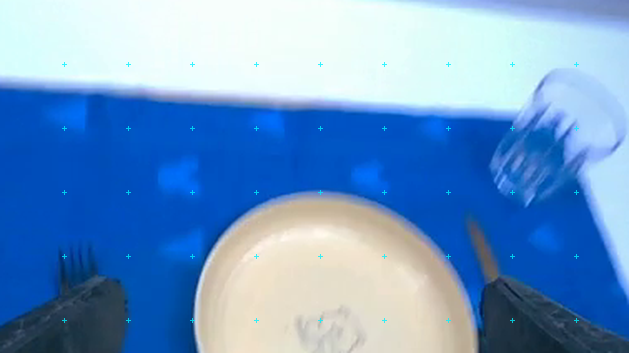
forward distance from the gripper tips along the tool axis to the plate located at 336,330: 5.7 inches
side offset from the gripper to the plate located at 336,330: Right: 0.5 inches
